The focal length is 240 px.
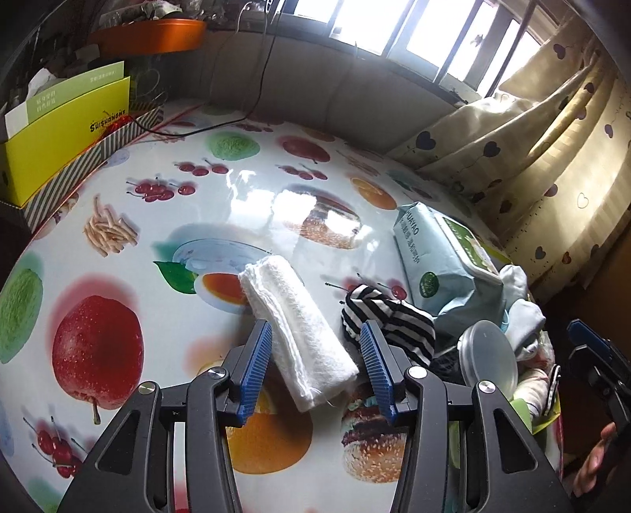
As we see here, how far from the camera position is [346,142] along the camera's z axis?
0.474 metres

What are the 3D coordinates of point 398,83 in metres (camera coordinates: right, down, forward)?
(0.193, -0.417, 0.415)

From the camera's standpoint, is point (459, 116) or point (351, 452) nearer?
point (351, 452)

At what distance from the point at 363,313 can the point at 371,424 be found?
0.082 m

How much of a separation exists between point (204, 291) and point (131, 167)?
8.08 inches

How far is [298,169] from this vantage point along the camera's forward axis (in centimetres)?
32.2

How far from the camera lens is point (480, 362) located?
0.415ft

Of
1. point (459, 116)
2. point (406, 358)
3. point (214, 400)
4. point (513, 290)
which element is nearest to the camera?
point (214, 400)

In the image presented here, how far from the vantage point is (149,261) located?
6.38 inches

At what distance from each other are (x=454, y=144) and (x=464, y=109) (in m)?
0.102

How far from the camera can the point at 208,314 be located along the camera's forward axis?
0.156 m

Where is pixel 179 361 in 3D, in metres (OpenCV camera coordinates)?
(-0.085, 0.061, 0.128)

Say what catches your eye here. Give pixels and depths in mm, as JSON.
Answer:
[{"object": "fruit-print tablecloth", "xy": [158, 221], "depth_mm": 188}, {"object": "black-and-white striped cloth", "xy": [387, 316], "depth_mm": 162}, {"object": "folded white towel", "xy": [300, 328], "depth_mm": 146}]

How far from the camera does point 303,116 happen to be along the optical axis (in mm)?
496

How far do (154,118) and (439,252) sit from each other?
479 mm

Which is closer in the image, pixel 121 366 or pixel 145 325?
pixel 121 366

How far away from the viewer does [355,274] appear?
0.227m

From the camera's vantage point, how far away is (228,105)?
449 mm
